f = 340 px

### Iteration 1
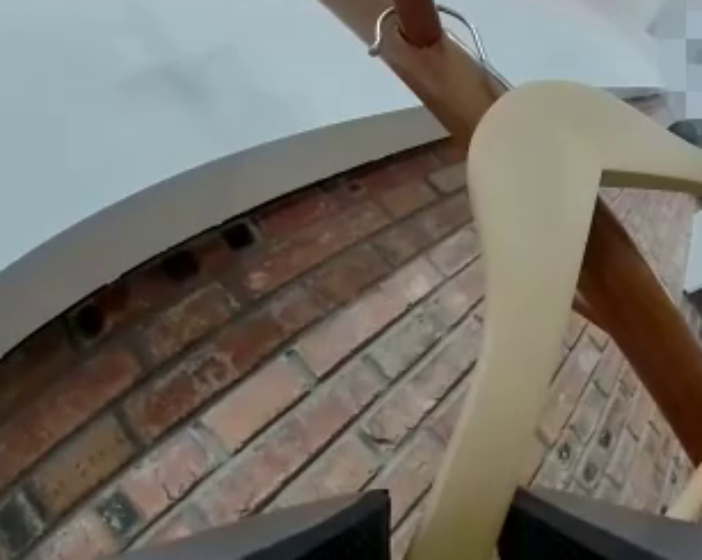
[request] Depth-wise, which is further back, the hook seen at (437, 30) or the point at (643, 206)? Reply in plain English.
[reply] From the camera's viewpoint, the farther of the hook seen at (437, 30) and the point at (643, 206) is the point at (643, 206).

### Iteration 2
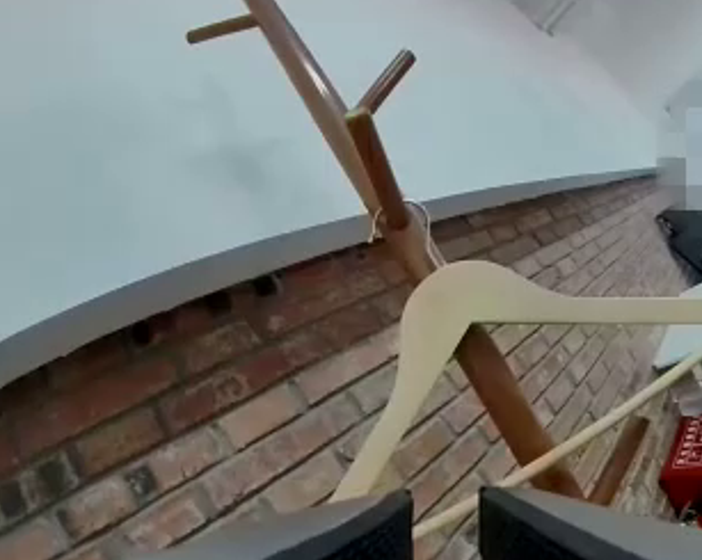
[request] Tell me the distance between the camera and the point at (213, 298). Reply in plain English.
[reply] The depth of the point at (213, 298) is 514 mm.
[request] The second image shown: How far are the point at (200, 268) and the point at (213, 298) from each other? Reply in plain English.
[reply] In the real scene, the point at (200, 268) and the point at (213, 298) are separated by 123 mm, point to point.
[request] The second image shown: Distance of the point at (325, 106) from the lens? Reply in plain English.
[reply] Seen from the camera, the point at (325, 106) lies at a depth of 303 mm.
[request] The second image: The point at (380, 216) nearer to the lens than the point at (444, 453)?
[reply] yes
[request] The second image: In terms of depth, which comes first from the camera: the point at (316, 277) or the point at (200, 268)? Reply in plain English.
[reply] The nearer to the camera, of the point at (316, 277) and the point at (200, 268), is the point at (200, 268).
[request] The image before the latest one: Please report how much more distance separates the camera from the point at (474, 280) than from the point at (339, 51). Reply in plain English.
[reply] Depth-wise, the point at (474, 280) exceeds the point at (339, 51) by 76 mm.
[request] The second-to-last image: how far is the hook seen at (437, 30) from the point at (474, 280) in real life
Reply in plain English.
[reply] Measured in 3D, the distance from the point at (474, 280) to the hook seen at (437, 30) is 408 mm.
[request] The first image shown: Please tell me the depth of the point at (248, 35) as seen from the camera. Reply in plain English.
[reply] As far as I can tell, the point at (248, 35) is 388 mm from the camera.
